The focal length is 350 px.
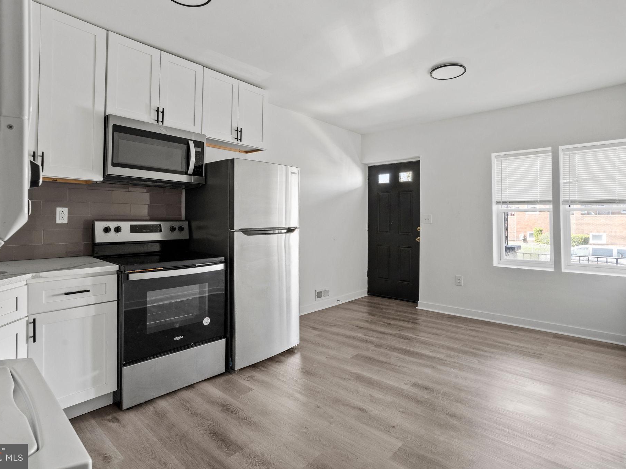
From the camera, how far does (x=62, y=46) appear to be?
215 cm

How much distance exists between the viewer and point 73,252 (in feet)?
8.32

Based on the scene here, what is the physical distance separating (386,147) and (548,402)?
3.70 meters

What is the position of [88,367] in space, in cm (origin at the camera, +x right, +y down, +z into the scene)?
(-135, 80, 208)

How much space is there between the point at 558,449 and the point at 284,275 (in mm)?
2104

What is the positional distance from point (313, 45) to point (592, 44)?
6.81 feet

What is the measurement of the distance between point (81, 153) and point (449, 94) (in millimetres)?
3376

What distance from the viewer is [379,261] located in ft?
17.6

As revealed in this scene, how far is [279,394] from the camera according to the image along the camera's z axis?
2401 millimetres

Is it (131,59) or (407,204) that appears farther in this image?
(407,204)

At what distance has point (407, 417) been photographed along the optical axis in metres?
2.13

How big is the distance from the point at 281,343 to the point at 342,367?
1.88 ft

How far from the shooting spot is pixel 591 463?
1751mm

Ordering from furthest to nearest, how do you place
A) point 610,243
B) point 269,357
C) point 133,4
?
point 610,243 > point 269,357 > point 133,4

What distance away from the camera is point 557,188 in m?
3.81

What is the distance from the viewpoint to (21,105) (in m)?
0.50

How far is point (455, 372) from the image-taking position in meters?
2.76

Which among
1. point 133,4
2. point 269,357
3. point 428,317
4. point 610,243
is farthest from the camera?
point 428,317

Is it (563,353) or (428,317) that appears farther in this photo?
(428,317)

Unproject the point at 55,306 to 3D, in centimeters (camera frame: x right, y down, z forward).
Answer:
(-147, 41, 196)

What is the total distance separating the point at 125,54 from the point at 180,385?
236 cm

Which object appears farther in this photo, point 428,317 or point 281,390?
point 428,317

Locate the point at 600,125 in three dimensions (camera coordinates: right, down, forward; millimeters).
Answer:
(2824, -1070, 3542)
